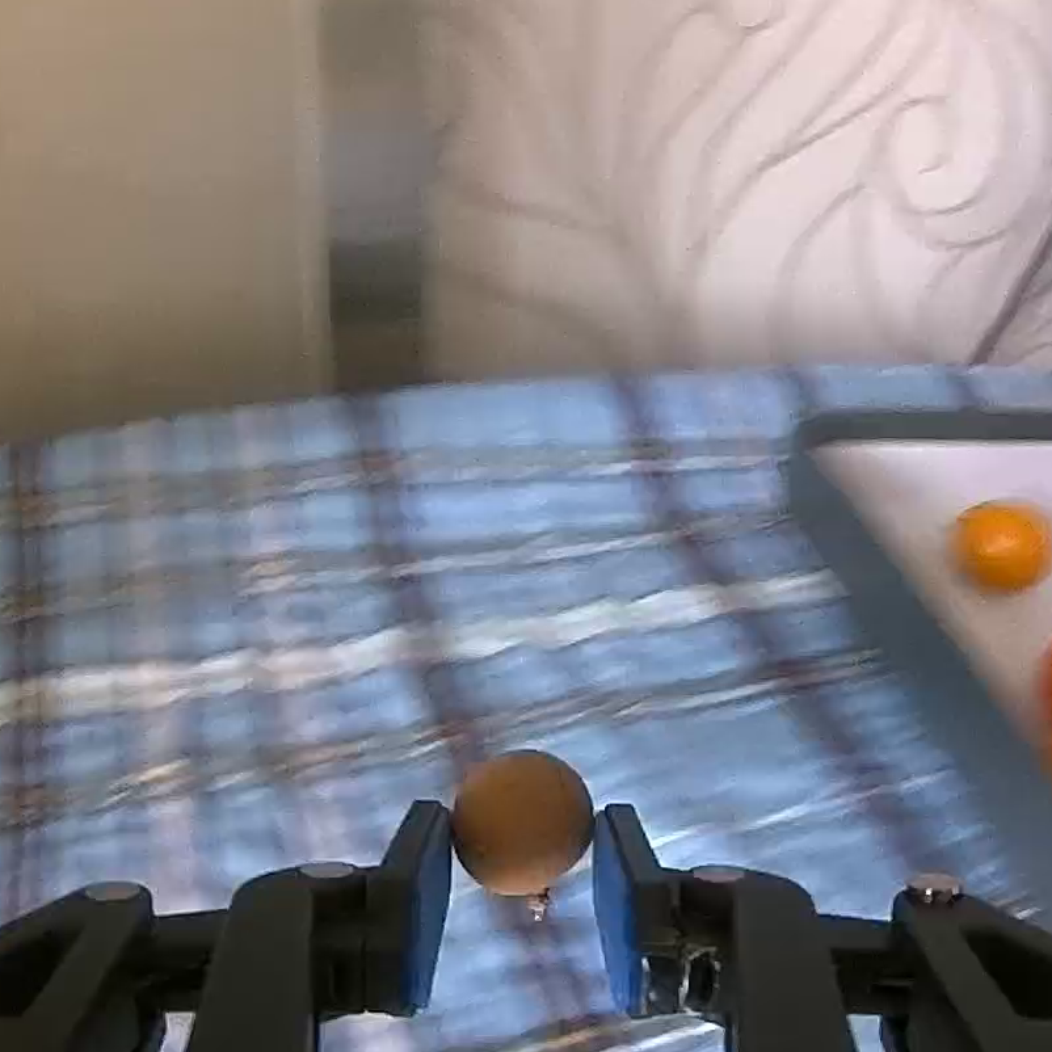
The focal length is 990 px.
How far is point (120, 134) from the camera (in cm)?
36.9
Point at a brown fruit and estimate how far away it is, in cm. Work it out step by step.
Pixel: (524, 837)
Endpoints: (480, 886), (559, 759)
Size in the image = sqrt((559 - 480)**2 + (886 - 759)**2) = 150 px
Real size ~ 2.2 cm
Distance from the camera = focal length * real size / size in the image = 990 * 2.2 / 150 = 14.5 cm
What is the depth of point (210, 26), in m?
0.351
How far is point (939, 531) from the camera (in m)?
0.351
